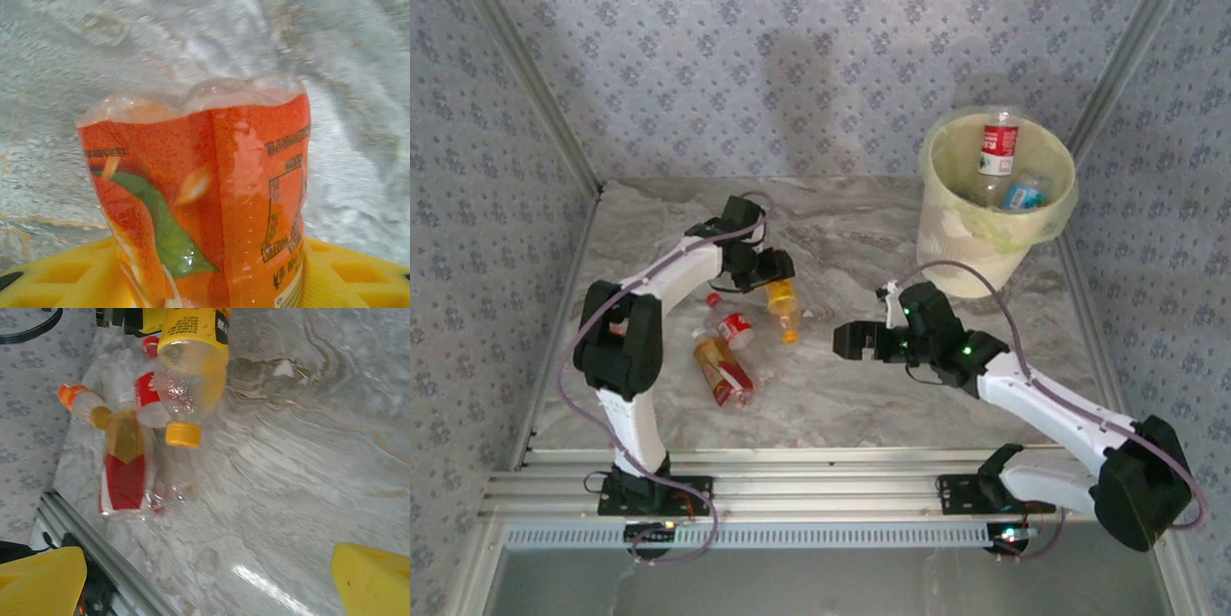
> Which object lies further away from the lens, the brown bottle at [122, 468] or the spot at [297, 401]?
brown bottle at [122, 468]
> Can you see whether the spot at [169, 437] or the spot at [79, 558] is farther from the camera?
spot at [169, 437]
> how far is it the brown bottle at [122, 468] to the spot at [169, 437]
(in centimeters) A rough figure will do. Leave out the unit.
12
> Camera-to-spot at [196, 477] range in centimeters? A rough figure will do. Leave out the unit.
31
